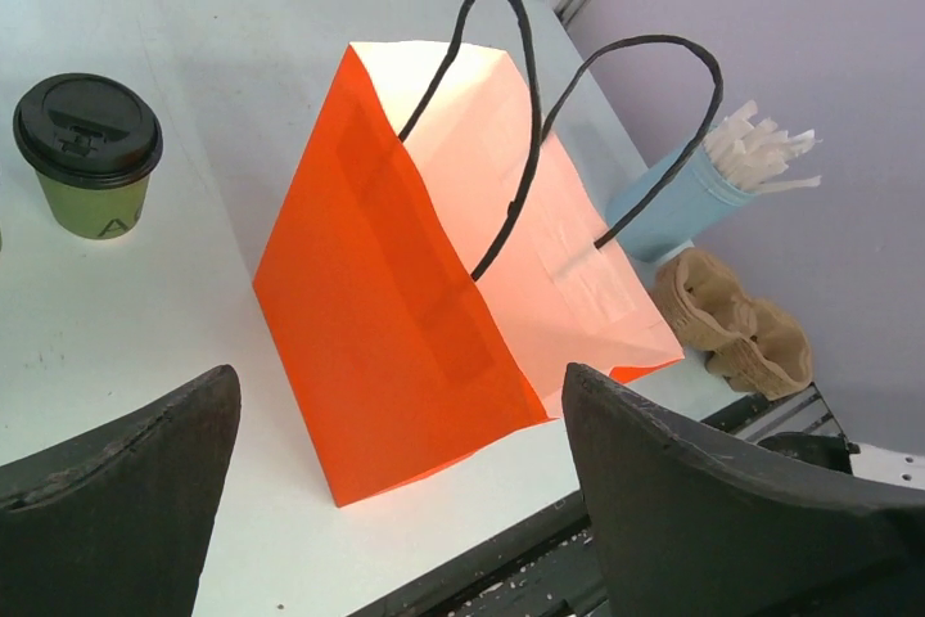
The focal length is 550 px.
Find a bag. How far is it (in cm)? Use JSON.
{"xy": [428, 354], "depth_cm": 28.6}
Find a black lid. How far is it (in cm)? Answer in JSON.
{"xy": [88, 129], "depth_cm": 36.3}
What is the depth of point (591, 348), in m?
0.277
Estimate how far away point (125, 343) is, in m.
0.430
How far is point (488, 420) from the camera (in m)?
0.262
